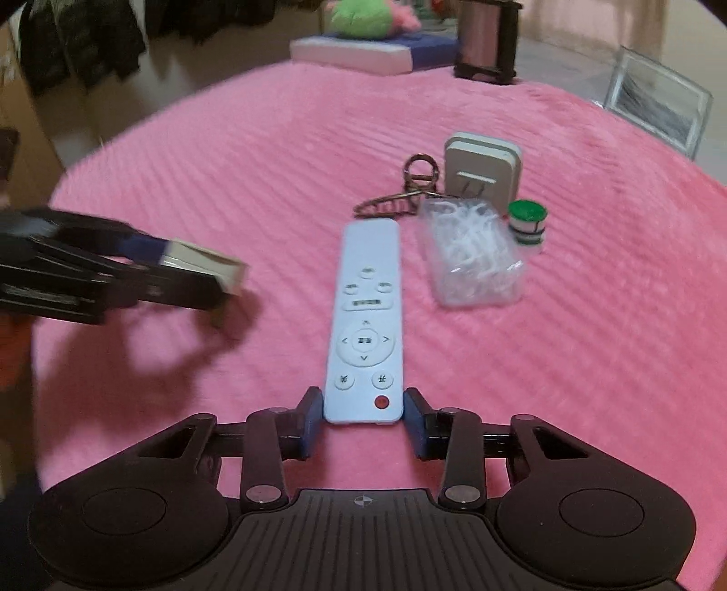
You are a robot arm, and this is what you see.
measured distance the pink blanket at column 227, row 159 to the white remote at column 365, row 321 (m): 0.300
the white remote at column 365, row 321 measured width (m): 0.037
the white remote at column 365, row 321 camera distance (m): 0.176
